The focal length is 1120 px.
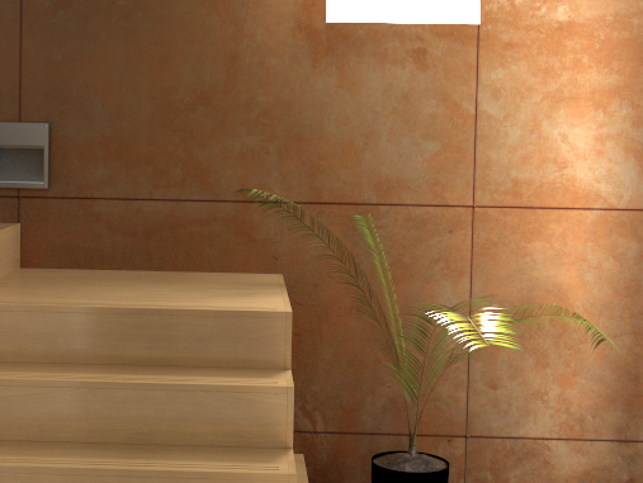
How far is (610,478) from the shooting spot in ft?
15.2

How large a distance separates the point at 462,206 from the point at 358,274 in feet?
2.03

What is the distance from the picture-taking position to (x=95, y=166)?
440 centimetres

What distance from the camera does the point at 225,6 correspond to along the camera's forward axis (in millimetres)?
4380

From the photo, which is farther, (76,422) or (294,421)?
(294,421)

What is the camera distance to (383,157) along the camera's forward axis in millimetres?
4473

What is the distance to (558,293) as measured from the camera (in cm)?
457

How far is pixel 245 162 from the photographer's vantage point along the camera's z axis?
444cm

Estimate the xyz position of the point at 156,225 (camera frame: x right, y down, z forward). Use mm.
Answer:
(-656, -65, 4439)

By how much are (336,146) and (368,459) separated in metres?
1.26

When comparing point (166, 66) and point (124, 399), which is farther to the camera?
point (166, 66)

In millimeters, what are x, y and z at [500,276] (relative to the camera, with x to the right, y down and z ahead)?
(700, 138, 4546)

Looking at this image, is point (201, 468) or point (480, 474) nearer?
point (201, 468)

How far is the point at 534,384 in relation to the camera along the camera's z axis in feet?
15.1

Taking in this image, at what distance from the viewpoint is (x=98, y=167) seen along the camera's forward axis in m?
4.40

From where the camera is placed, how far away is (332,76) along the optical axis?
443 cm

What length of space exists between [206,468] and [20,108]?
1957mm

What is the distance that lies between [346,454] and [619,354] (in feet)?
3.76

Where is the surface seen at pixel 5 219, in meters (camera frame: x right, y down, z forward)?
(-1.26, -0.08, 4.40)

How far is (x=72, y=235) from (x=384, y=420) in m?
1.45

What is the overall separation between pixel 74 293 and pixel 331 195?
1.20m
